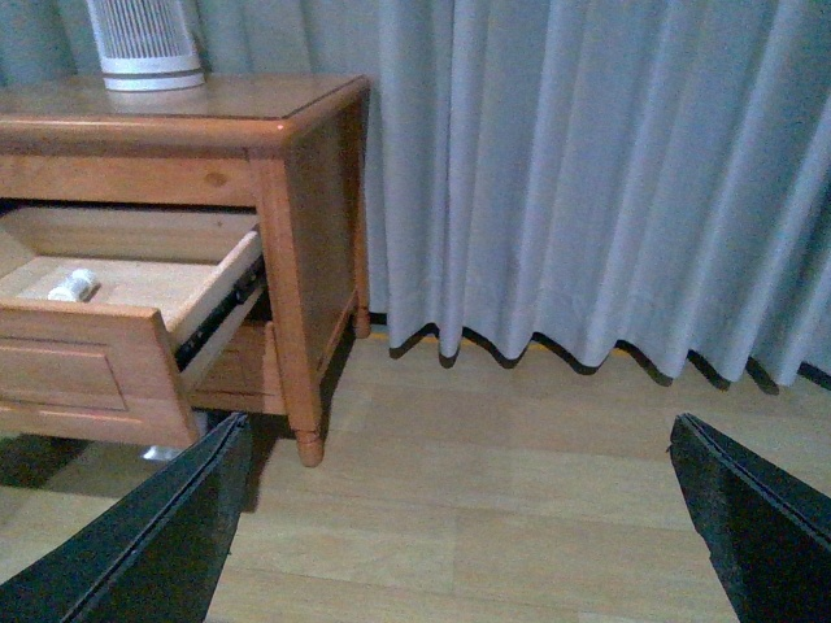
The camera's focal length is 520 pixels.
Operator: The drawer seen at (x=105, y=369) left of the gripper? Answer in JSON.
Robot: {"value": true}
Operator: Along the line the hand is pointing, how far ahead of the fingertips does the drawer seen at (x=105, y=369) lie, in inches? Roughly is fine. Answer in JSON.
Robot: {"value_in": 10}
